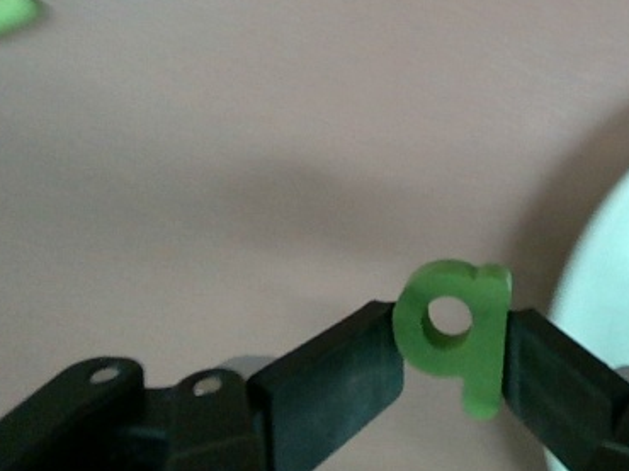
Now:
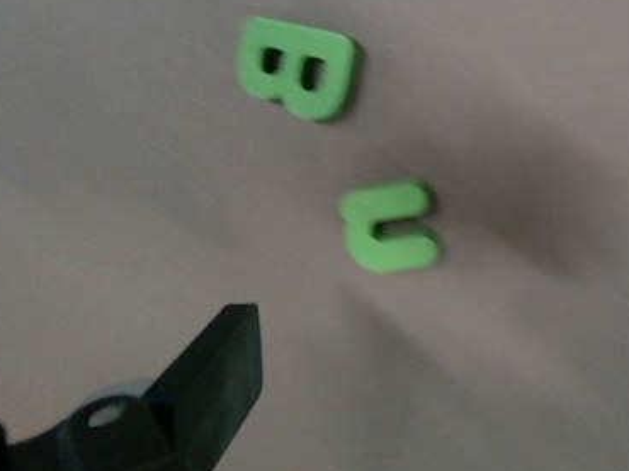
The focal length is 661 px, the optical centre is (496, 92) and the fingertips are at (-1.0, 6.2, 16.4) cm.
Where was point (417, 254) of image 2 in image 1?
[10, 8]
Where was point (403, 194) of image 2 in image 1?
out of view
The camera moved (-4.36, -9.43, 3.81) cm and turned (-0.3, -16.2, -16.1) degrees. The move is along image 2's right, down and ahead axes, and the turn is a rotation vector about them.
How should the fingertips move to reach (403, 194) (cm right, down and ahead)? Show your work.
Match in image 1: out of view, so can't triangulate
Depth: about 18.1 cm
Right of the camera = (x - centre x) * depth / focal length = (403 - 496) * 18.1 / 661 = -2.5 cm
Down from the camera = (y - centre y) * depth / focal length = (194 - 92) * 18.1 / 661 = 2.8 cm
Offset = (right, down, depth) - fingertips = (-2.5, 2.8, 18.1) - (-1.0, 6.2, 16.4) = (-1.5, -3.4, 1.7) cm
Is that point where the fingertips would close? no
